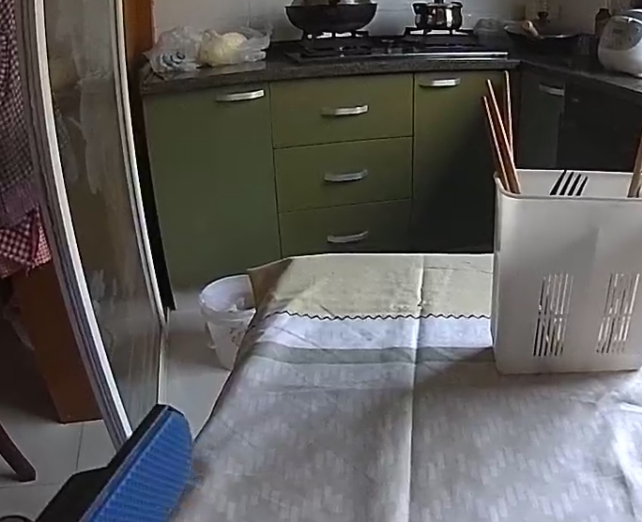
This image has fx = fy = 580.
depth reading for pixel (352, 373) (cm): 47.1
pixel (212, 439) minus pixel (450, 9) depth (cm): -154.5
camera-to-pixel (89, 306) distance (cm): 89.7
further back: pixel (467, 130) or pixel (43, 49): pixel (467, 130)
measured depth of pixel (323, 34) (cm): 193.4
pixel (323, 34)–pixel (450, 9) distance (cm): 48.1
